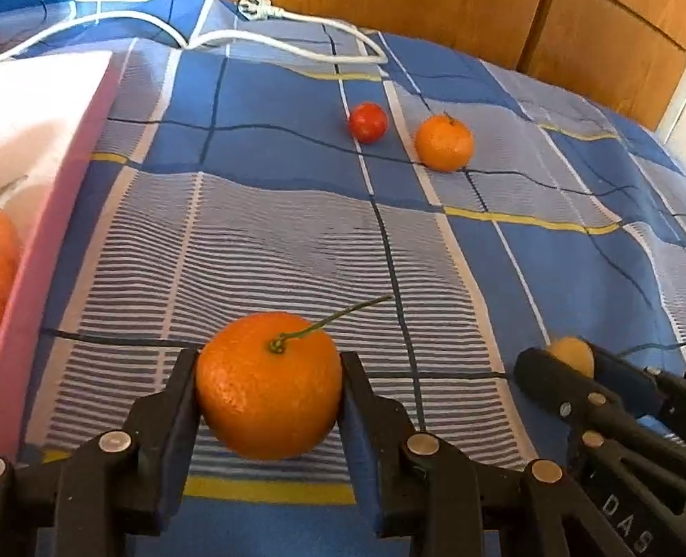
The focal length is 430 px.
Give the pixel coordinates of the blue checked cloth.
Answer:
(271, 211)

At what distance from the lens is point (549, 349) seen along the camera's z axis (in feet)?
0.547

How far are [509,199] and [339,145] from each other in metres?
0.120

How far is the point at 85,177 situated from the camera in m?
0.180

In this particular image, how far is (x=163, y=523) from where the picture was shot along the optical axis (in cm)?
6.2

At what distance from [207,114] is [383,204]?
124 mm

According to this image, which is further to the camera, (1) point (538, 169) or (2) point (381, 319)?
(1) point (538, 169)

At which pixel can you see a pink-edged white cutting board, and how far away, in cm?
(43,246), 12.4 cm

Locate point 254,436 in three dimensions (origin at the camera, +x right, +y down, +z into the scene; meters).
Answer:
(-0.020, 0.037, 0.093)

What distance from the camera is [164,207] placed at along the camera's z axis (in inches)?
7.23

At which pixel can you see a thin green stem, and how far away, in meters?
(316, 327), 0.112 meters

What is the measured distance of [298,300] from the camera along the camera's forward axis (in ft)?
0.556

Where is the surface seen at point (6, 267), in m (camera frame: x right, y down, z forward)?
(-0.119, -0.002, 0.117)

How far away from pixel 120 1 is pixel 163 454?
1.570ft

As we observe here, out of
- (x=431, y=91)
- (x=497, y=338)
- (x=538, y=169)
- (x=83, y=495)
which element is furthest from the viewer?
(x=431, y=91)

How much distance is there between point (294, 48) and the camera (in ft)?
0.957

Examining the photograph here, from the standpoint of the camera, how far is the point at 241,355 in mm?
98

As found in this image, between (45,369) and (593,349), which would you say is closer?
(45,369)

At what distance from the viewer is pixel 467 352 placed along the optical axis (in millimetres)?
173

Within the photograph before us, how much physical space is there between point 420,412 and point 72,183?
17.5 cm
